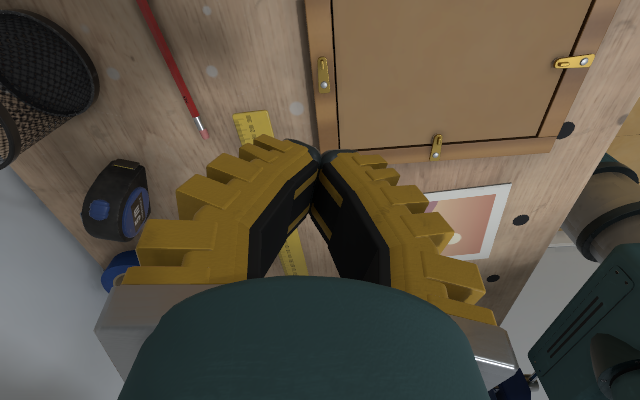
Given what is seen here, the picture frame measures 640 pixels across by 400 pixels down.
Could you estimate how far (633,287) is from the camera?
32.3cm

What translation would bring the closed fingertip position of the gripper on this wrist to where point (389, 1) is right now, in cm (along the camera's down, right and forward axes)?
(-13.5, 5.1, 9.0)

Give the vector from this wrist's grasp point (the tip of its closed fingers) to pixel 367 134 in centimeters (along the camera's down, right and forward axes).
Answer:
(-5.7, 4.6, 15.7)

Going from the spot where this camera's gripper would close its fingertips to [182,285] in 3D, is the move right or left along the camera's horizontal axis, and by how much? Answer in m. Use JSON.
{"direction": "left", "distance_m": 0.024}

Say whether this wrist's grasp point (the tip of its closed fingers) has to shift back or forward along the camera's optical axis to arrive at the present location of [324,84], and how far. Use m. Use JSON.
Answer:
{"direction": "forward", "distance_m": 0.122}

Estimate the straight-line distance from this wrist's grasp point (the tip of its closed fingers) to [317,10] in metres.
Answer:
0.160

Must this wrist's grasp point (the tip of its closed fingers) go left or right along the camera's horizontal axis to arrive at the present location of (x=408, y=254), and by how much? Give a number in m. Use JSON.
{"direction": "right", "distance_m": 0.025}

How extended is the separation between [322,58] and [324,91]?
0.083ft

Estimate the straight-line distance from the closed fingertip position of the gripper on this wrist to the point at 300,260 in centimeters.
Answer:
30.7

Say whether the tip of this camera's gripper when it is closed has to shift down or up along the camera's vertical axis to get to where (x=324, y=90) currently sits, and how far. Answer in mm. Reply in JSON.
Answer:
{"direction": "up", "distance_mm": 86}

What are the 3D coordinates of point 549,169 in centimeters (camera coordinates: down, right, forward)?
(-3.2, 24.2, 31.7)

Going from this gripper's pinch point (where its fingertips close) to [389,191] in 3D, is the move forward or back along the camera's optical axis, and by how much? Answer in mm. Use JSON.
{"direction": "back", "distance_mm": 21}

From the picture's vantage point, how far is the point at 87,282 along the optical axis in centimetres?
41.1

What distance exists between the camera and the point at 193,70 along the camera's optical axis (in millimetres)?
253

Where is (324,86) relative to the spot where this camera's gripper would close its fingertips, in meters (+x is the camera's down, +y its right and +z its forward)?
(-0.088, 0.006, 0.123)

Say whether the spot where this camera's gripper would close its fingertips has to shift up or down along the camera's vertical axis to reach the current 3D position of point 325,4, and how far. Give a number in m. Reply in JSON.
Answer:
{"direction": "up", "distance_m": 0.133}

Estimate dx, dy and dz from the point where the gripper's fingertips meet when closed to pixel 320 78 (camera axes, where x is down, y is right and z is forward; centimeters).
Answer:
(-9.3, 0.3, 12.1)

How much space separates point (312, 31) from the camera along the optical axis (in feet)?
0.720
